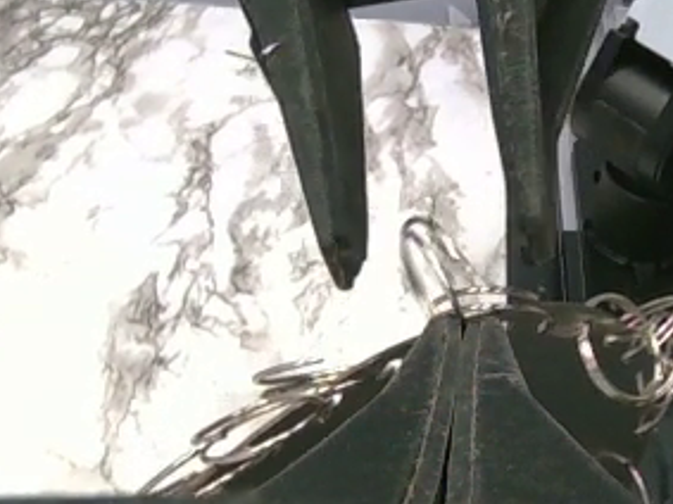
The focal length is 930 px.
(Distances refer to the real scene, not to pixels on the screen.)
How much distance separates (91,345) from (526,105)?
43.3cm

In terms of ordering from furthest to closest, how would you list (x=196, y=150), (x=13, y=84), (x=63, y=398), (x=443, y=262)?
(x=13, y=84) > (x=196, y=150) > (x=443, y=262) > (x=63, y=398)

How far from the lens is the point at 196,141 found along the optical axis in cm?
65.9

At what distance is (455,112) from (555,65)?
0.520m

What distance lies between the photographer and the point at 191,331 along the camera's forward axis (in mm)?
540

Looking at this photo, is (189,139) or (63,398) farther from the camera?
(189,139)

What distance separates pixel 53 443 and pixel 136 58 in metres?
0.336

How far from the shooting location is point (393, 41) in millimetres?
746

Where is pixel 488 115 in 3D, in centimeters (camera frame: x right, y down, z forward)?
(11.2, -10.1, 67.7)

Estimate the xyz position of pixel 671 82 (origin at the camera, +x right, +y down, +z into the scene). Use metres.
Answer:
(0.173, -0.088, 0.459)

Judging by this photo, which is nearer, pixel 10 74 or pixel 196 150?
pixel 196 150

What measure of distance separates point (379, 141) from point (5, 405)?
290mm

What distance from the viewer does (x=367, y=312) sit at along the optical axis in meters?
0.547

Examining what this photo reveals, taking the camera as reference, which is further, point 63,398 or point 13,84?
point 13,84

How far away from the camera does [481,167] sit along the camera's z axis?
0.638 meters

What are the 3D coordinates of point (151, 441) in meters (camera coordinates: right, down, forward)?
(-0.090, 0.094, 0.492)

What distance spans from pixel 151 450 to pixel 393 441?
0.412 metres

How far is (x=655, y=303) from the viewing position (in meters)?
0.534

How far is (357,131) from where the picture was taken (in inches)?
6.30

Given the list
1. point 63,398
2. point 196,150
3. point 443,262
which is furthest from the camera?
point 196,150

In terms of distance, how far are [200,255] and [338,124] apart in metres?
0.439

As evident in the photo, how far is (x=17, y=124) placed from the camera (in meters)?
0.671

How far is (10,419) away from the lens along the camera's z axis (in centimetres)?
50.4
